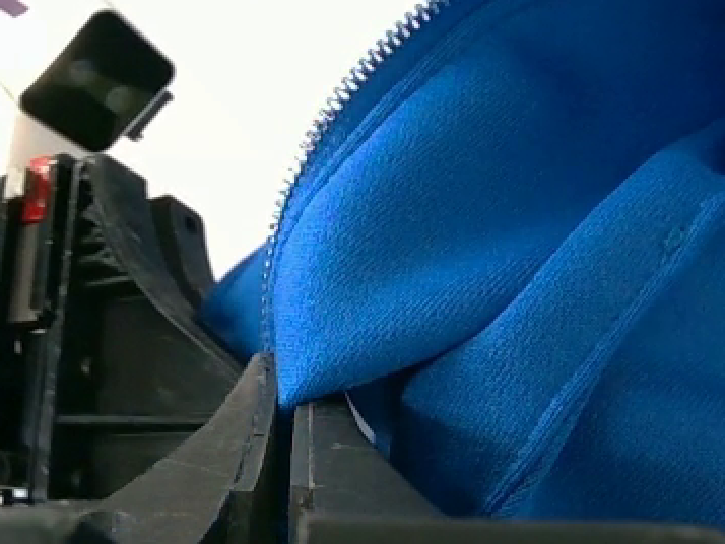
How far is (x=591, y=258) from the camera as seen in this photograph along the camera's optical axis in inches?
5.35

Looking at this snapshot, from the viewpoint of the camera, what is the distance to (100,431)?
21.7 centimetres

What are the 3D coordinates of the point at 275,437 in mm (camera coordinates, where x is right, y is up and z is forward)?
(-12, -23, 108)

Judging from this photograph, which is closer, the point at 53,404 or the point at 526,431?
the point at 526,431

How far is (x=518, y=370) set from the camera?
127 millimetres

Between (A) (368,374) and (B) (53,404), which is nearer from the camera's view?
(A) (368,374)

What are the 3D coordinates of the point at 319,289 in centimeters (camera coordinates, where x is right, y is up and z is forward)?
(-0.7, -0.3, 12.9)

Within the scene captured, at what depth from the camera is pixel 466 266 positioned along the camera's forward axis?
13.7cm

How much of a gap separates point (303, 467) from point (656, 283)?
7.2 centimetres

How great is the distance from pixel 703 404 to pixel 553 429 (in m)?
0.04

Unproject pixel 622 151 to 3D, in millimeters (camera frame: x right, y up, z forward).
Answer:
(49, 23, 156)

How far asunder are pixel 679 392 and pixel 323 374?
0.07 metres

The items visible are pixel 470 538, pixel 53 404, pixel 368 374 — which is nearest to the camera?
pixel 470 538

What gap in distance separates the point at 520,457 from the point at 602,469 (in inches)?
0.98

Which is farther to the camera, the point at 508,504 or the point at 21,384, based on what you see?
the point at 21,384

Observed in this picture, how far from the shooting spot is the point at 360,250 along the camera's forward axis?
13.1cm

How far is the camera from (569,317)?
13.2cm

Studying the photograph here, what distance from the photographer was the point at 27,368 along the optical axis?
225 millimetres

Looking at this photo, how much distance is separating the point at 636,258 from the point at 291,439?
0.07 metres

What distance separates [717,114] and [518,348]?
68mm

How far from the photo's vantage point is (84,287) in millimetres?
225

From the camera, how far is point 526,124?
14.8cm

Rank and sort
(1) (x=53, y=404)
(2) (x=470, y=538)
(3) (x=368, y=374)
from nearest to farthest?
(2) (x=470, y=538) → (3) (x=368, y=374) → (1) (x=53, y=404)
